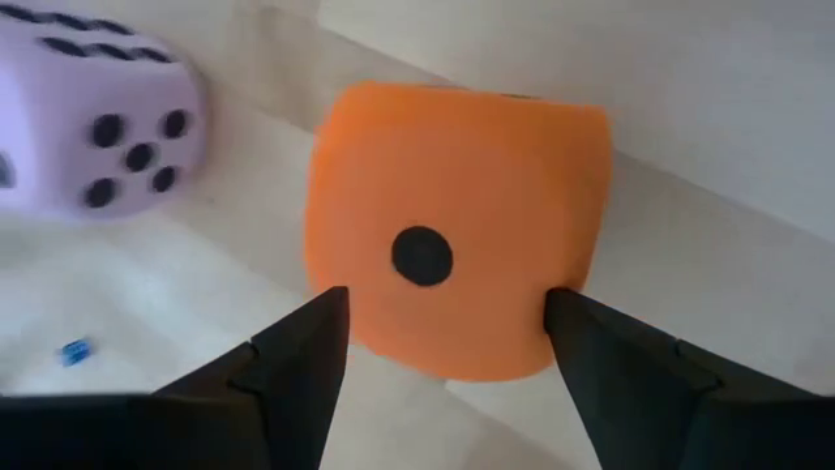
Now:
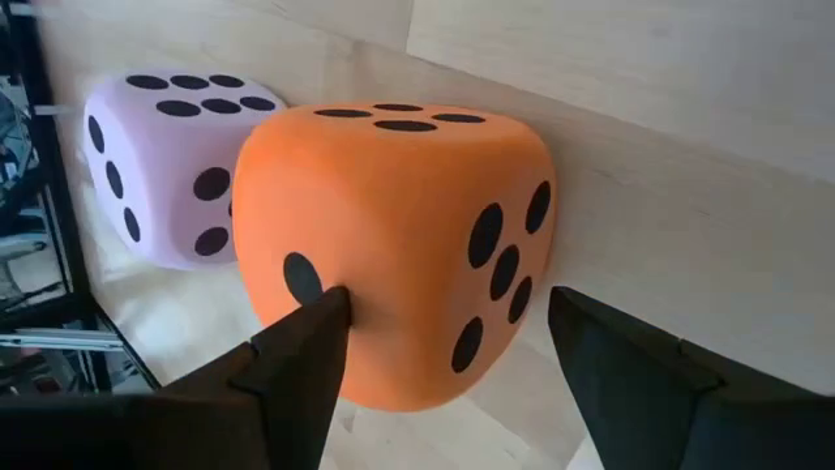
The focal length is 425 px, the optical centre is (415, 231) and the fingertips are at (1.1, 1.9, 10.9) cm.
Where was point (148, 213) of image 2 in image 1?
[30, 157]
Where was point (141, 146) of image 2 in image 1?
[23, 83]
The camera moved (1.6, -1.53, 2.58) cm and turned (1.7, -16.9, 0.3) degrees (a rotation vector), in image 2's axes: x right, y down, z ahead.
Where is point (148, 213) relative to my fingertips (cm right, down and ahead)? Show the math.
Match in image 1: (30, 157)
Lens distortion: small
Corrected for the turn = (30, 157) rotated by (-1.7, 16.9, -0.3) degrees = (215, 183)
Parallax in x = 215 - 148 = 67 px
Pixels from centre = 215 - 415 = -200 px
Depth = (focal length * move right - pixels from centre * move ahead) / parallax = (425 * 1.6 - (-200) * 2.58) / 67 = (680 - (-516)) / 67 = 1196 / 67 = 17.9 cm
Right of the camera: about -11.4 cm
Down from the camera: about -0.8 cm
Offset = (right, down, depth) - fingertips = (-11.4, -0.8, 17.9) - (1.1, 1.9, 10.9) = (-12.5, -2.7, 7.0) cm
Between the fingers? no
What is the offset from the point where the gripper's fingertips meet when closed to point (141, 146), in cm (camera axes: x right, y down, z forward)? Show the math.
Match in image 1: (23, 83)
Lens distortion: small
Corrected for the turn = (23, 83) rotated by (-1.7, 16.9, -0.3) degrees = (211, 124)
Parallax in x = 211 - 141 = 70 px
Pixels from centre = 211 - 415 = -204 px
Depth = (focal length * move right - pixels from centre * move ahead) / parallax = (425 * 1.6 - (-204) * 2.58) / 70 = (680 - (-526.32)) / 70 = 1206.32 / 70 = 17.2 cm
Right of the camera: about -11.2 cm
Down from the camera: about -3.5 cm
Offset = (right, down, depth) - fingertips = (-11.2, -3.5, 17.2) - (1.1, 1.9, 10.9) = (-12.3, -5.4, 6.3) cm
Between the fingers? no
